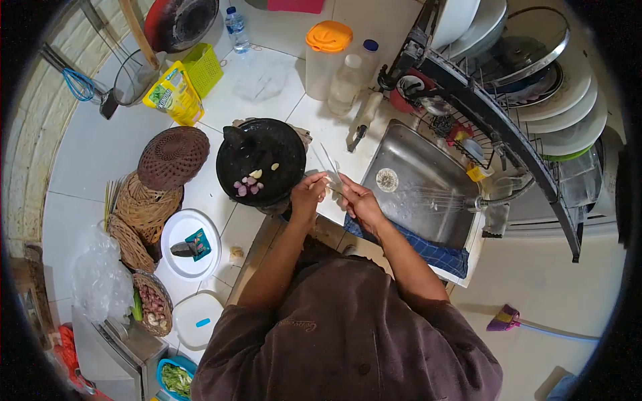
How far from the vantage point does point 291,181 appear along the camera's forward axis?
0.548 m

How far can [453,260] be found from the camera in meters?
0.583

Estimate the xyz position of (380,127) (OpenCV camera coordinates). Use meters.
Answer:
(0.209, -0.226, 0.626)

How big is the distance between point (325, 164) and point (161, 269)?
672 millimetres

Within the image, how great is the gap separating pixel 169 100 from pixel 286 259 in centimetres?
53.9

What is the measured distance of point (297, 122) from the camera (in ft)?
2.009

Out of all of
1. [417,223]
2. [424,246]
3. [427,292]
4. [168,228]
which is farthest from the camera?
[417,223]

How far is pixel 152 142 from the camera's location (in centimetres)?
47.8

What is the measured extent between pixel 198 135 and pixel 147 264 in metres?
0.433

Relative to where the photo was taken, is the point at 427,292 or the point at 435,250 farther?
the point at 435,250

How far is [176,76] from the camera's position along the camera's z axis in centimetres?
40.2

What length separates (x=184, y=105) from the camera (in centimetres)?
48.1

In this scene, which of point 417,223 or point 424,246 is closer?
point 424,246

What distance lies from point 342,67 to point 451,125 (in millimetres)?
350

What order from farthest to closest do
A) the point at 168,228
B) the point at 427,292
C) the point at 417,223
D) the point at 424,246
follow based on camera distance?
1. the point at 417,223
2. the point at 424,246
3. the point at 168,228
4. the point at 427,292

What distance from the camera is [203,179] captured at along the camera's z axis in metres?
0.562

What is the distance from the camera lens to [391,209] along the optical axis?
0.735 metres

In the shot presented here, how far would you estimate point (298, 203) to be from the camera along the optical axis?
0.447 m

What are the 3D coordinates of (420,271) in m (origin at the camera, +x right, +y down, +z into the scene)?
(0.207, 0.149, 0.353)

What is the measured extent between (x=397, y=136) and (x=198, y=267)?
81.8 cm

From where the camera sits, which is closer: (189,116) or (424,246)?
(189,116)

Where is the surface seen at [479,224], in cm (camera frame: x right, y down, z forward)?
(63.5, 11.0, 61.3)

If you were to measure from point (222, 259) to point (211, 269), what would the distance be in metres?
0.044
